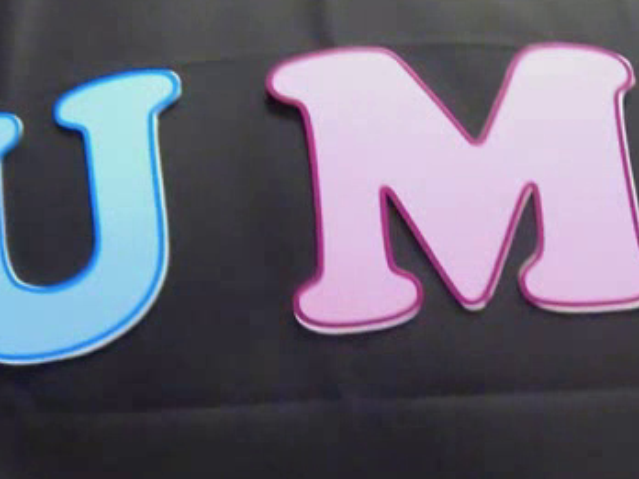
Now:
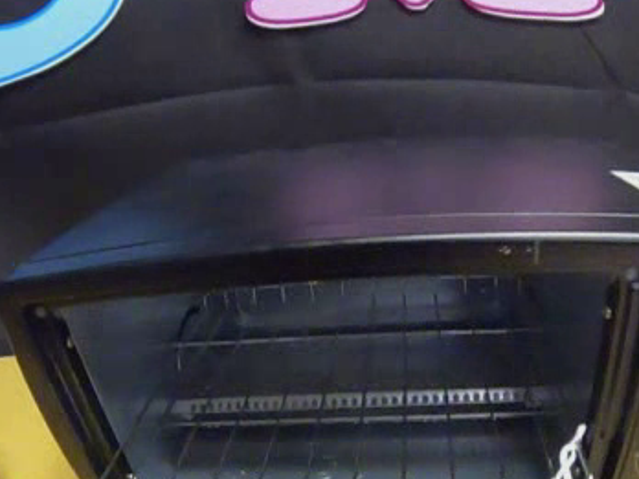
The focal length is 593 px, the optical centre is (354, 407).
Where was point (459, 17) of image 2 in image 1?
[518, 315]
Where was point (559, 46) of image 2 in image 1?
[618, 339]
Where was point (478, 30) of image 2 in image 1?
[537, 329]
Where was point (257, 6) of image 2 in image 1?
[307, 303]
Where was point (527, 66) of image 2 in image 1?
[585, 368]
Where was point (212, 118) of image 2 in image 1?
[259, 431]
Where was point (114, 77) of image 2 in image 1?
[157, 370]
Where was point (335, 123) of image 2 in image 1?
[387, 443]
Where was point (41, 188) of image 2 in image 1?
[80, 478]
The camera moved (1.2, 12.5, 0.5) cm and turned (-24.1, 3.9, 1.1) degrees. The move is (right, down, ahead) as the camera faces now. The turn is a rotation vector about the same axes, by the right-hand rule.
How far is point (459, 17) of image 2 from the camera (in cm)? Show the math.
In image 1: (518, 315)
Lens distortion: too large to triangulate
Depth ~ 43.7 cm
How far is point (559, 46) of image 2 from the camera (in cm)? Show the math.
In image 1: (618, 339)
Lens distortion: too large to triangulate
Depth ~ 45.3 cm
